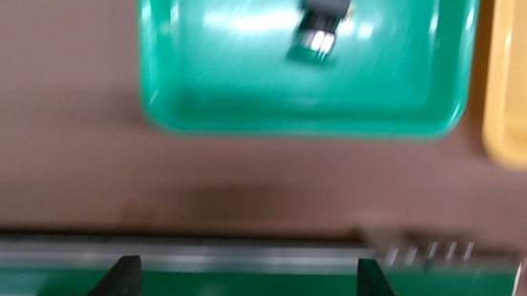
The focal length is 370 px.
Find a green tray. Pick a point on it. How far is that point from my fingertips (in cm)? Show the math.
Where the fingertips would meet: at (253, 267), depth ≈ 16.4 cm
Green tray: at (209, 86), depth ≈ 29.6 cm
Forward = object depth − fingertip depth = 29.6 − 16.4 = 13.2 cm
Right of the fingertips ≈ -4.3 cm
Down from the fingertips ≈ -9.8 cm
Total distance = √(forward² + right² + down²) = √(13.2² + (-4.3)² + (-9.8)²) = 17.0 cm
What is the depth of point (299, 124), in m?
0.29
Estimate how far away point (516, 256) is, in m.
0.28
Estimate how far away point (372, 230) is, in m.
0.33
